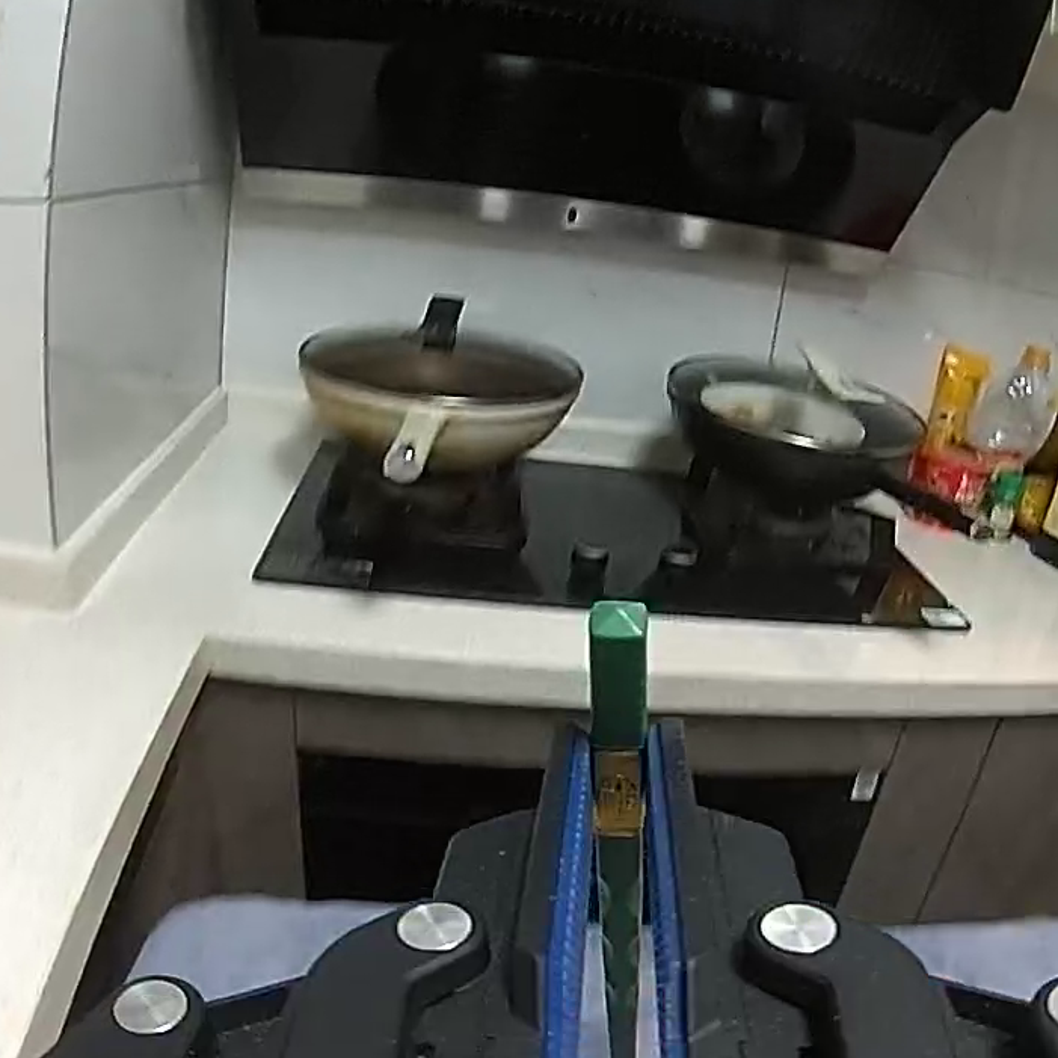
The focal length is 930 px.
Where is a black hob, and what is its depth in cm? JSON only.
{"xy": [551, 536], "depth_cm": 104.2}
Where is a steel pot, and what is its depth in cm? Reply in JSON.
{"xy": [426, 400], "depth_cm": 90.3}
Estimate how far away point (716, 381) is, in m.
1.127
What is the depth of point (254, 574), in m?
0.843
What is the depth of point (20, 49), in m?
0.554
